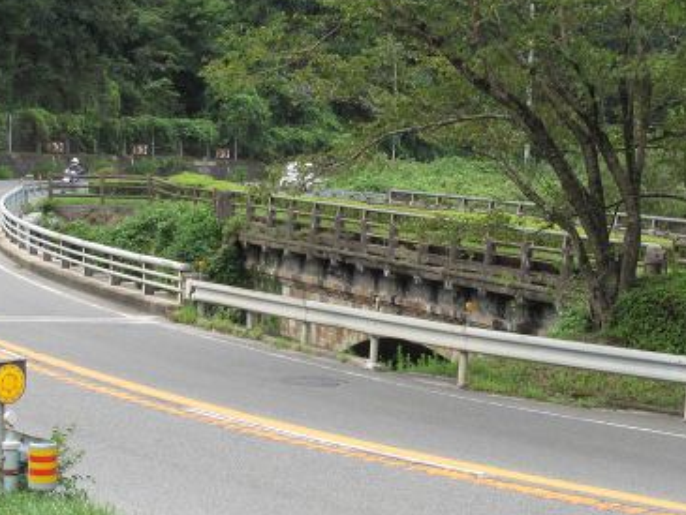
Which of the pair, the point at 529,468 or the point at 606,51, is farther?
the point at 606,51

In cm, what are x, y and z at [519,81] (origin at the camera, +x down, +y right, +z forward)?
(-270, 271, 1913)

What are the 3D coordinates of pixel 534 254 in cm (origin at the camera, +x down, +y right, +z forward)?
(-7, 436, 2840)

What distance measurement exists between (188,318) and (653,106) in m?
9.99

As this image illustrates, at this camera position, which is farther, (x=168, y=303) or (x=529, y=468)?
(x=168, y=303)

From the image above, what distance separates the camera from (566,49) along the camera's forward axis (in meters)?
18.0

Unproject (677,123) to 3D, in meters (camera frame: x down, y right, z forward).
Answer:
(-2.23, 5.55, 20.58)

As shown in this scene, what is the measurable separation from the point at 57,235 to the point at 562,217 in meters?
16.9

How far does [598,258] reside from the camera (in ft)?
66.3

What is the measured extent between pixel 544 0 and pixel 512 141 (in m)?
3.68

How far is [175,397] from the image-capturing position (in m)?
15.5

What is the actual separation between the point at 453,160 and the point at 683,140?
51372mm

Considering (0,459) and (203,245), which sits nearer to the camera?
(0,459)

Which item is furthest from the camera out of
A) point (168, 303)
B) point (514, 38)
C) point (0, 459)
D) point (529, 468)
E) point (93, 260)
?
point (93, 260)

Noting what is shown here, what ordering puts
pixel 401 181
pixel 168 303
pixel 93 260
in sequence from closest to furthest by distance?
pixel 168 303 < pixel 93 260 < pixel 401 181

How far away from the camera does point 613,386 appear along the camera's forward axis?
1764 centimetres

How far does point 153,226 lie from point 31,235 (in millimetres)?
8623

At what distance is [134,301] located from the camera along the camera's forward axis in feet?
88.8

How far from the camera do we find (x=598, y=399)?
1655 cm

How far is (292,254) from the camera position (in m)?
36.5

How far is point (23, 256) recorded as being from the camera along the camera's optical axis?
34.1 meters

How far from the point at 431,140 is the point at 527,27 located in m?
3.25

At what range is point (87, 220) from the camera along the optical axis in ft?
166
